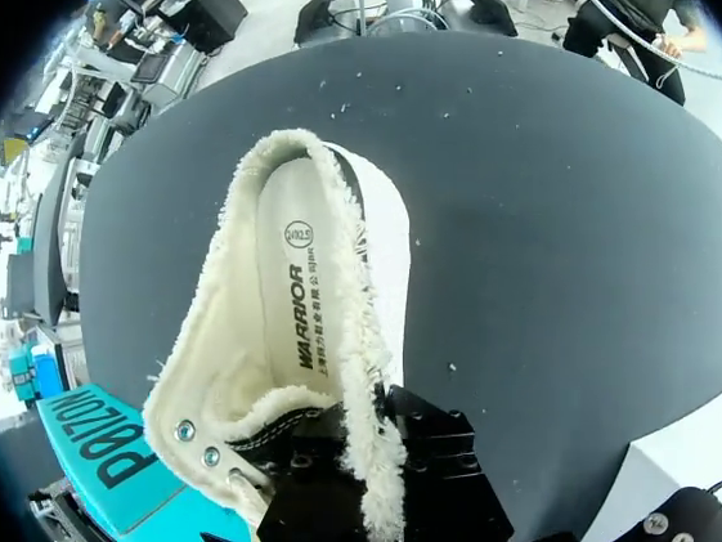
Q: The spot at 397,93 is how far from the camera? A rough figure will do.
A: 17 cm.
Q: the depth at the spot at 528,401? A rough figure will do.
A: 15 cm.
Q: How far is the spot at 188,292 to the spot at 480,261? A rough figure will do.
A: 24 cm.
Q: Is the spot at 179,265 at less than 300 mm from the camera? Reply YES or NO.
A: YES.
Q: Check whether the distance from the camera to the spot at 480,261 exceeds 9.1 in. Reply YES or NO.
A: NO.
